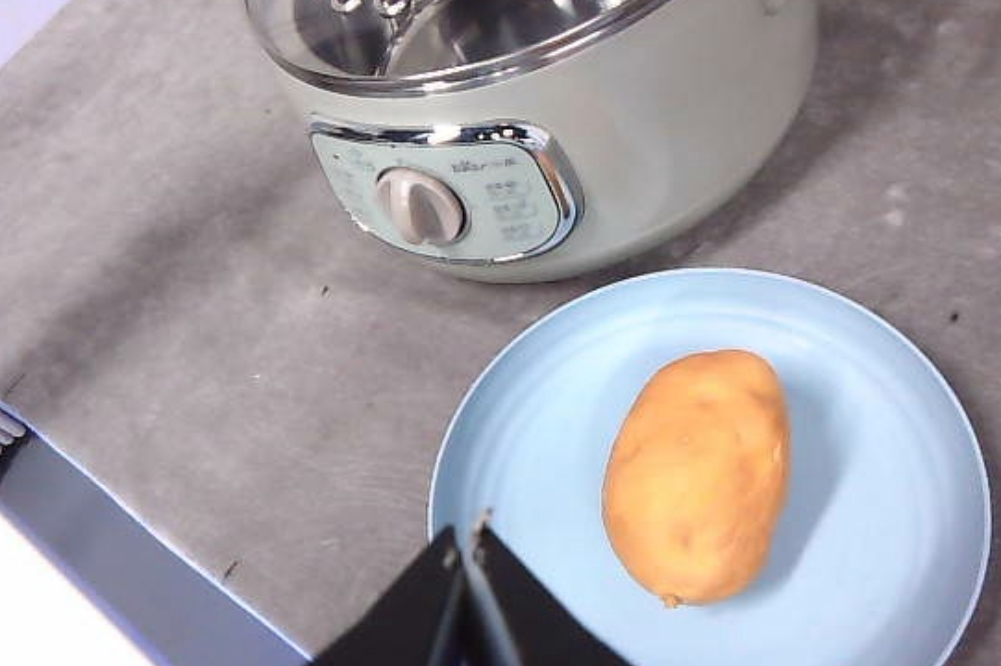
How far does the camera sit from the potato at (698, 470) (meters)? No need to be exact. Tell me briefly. The distance from the camera to the potato at (698, 470) is 0.28 m.
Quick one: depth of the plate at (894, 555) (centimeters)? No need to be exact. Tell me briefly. Seen from the camera, the plate at (894, 555) lies at a depth of 29 cm.
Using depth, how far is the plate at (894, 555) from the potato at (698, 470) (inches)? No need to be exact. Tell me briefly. As the crow flies, the plate at (894, 555) to the potato at (698, 470) is 3 in.
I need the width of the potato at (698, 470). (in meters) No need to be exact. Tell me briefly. The width of the potato at (698, 470) is 0.06 m.
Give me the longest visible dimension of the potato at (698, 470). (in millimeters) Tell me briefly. Lengthwise, the potato at (698, 470) comes in at around 90 mm.
